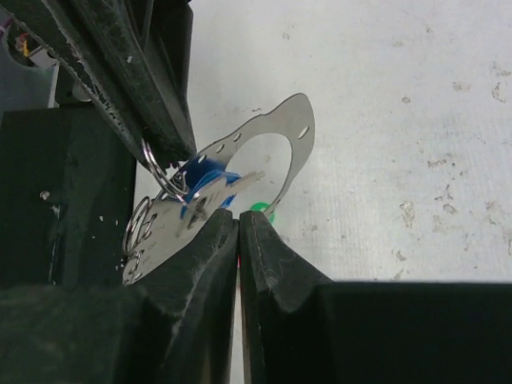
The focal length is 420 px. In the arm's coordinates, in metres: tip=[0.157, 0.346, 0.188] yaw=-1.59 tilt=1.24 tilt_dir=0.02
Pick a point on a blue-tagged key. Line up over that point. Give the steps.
Blue-tagged key: pixel (205, 174)
Spot straight below the gripper: (268, 278)
Offset right in the image ≈ -0.009 m
Offset up in the image ≈ 0.013 m
Image right, in the arm's axes = (cos(yaw), sin(yaw)) = (cos(-1.59), sin(-1.59)) = (-0.019, -1.000)
Image up, in the arm's axes = (-sin(yaw), cos(yaw)) = (1.000, -0.019)
Move = offset right * image right + offset up * image up = -0.009 * (-0.019, -1.000) + 0.013 * (1.000, -0.019) = (0.013, 0.009) m
Goal = tip + move = (0.157, 0.346) + (0.013, 0.009) = (0.170, 0.355) m
Distance to move = sqrt(0.013^2 + 0.009^2) = 0.016 m
Lined up to begin with (within 0.02 m)? 0.016 < 0.02, so yes
